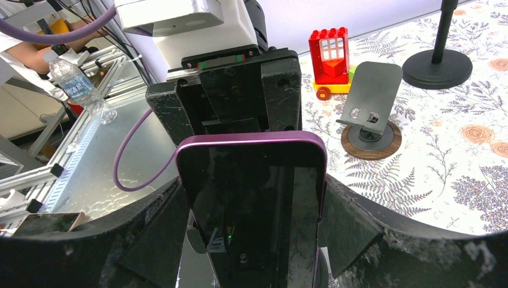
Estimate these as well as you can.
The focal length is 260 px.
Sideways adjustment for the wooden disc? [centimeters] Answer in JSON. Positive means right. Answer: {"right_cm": 17.4}
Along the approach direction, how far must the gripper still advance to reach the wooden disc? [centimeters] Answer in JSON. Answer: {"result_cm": 17.1}
